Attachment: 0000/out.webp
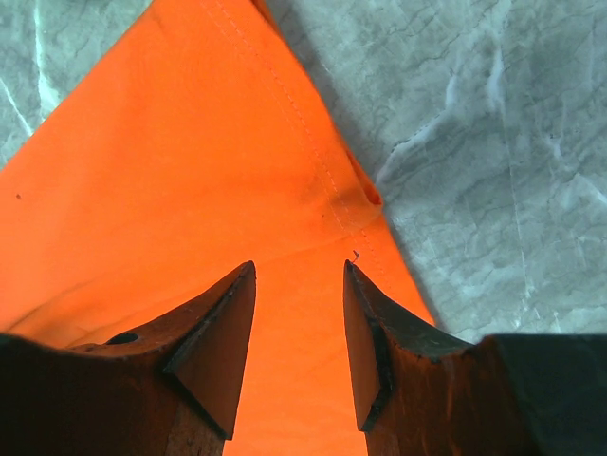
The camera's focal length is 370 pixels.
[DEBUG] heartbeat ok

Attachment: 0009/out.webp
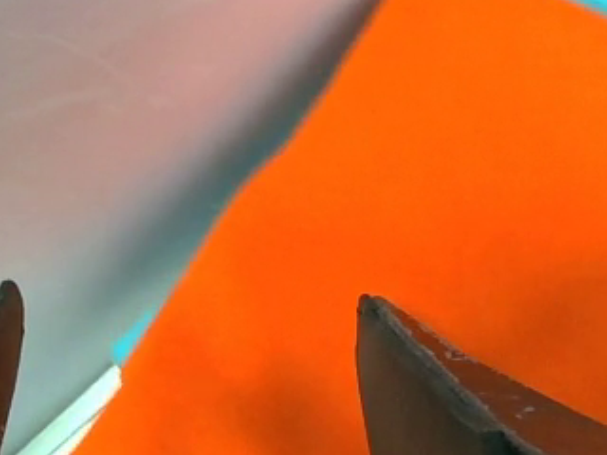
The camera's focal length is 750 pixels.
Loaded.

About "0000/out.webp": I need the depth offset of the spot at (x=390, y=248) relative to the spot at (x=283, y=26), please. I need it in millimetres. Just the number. 25
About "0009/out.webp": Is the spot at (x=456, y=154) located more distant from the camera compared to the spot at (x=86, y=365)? No.
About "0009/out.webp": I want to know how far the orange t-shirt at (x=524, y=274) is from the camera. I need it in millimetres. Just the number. 184
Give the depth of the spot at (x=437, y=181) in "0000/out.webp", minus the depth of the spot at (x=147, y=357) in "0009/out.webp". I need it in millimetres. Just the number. -45
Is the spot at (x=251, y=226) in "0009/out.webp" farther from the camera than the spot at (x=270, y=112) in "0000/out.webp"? Yes.
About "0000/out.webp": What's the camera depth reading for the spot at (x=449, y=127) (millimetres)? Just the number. 149
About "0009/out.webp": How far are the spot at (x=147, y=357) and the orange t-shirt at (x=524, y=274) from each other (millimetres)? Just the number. 102
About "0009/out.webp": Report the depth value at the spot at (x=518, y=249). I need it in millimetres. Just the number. 186
